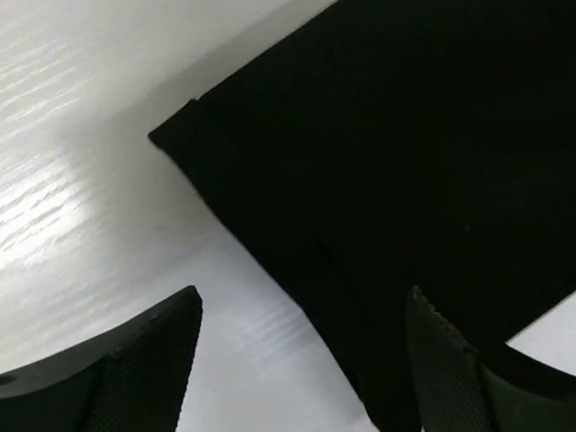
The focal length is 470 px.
Between the surface at (208, 218) and the surface at (453, 287), the more distant from the lens is the surface at (453, 287).
The surface at (25, 302) sits 17.6cm from the camera.
From where the picture was taken, the surface at (322, 19) is about 17.8cm away.
Going straight from the surface at (208, 218) to the surface at (112, 58) covers 6.6cm.
The surface at (322, 19) and the surface at (25, 302) are 15.3cm apart.
